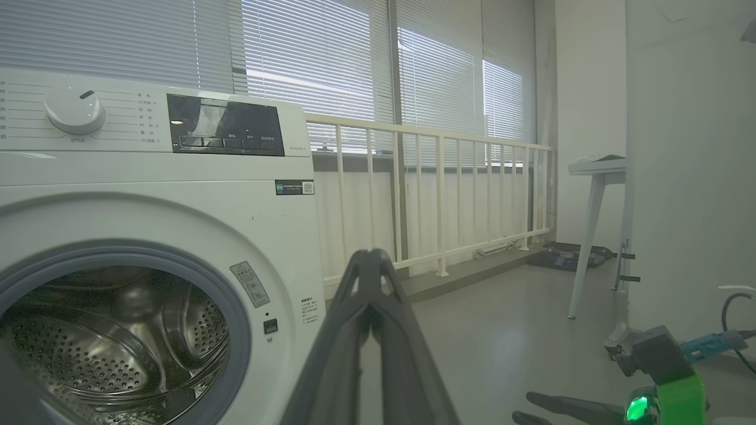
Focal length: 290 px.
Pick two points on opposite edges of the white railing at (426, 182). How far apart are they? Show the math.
Physical size ≈ 73.8 cm
Edge pixels: (419, 264), (432, 128)
Size in the image = √((432 − 419)² + (264 − 128)²) = 137 px
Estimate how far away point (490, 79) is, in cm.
200.8
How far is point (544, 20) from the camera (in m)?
2.26
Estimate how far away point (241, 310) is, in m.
0.44
